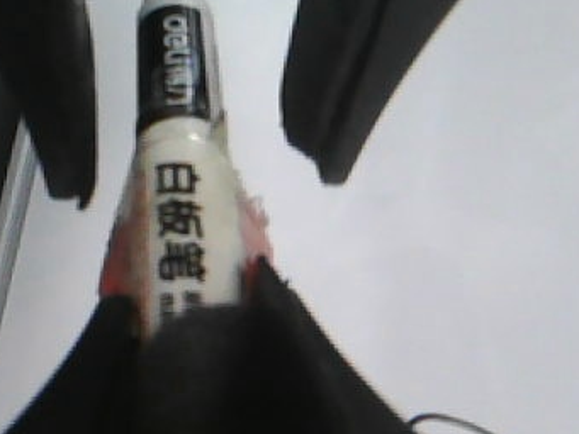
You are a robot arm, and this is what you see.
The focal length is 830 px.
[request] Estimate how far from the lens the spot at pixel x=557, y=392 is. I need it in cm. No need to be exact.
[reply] 32cm.
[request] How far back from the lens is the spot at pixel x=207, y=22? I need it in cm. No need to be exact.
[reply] 15cm.
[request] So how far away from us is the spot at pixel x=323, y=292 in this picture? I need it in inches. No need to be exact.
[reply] 14in.
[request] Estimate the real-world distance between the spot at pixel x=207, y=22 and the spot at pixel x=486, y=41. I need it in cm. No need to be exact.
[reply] 24cm.
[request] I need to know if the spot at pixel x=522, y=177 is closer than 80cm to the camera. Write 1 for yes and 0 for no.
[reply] 1
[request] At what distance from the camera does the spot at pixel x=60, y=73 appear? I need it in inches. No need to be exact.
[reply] 4in.
